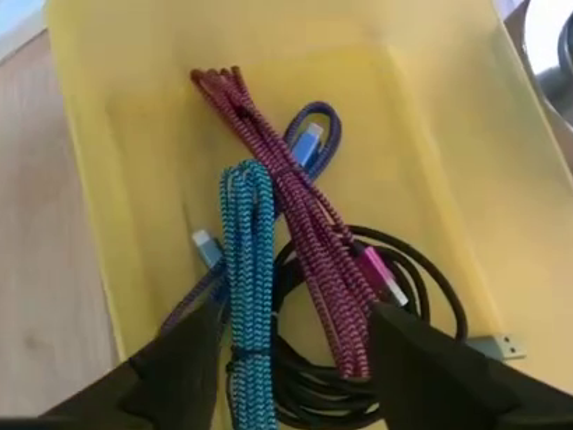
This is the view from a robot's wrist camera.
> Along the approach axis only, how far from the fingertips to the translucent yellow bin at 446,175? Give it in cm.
Along where the gripper points, the separation between its tips and the translucent yellow bin at 446,175 is 14.6cm.
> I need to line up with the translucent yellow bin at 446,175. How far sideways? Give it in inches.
To line the gripper up with the translucent yellow bin at 446,175, it needs to move 3.5in right.
